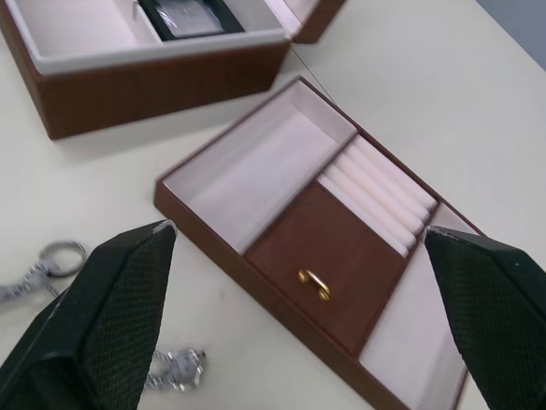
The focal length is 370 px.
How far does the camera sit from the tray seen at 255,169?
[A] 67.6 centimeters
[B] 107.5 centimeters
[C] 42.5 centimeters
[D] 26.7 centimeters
D
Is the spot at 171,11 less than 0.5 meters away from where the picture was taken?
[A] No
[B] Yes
B
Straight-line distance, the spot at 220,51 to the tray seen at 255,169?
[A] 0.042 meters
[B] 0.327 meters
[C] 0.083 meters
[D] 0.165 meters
C
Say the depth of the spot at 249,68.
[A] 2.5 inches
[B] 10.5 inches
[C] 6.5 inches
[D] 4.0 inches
B
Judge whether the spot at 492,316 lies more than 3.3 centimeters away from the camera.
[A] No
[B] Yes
B
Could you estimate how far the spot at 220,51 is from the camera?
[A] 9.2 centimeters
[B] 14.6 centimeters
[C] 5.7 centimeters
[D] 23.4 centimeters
D
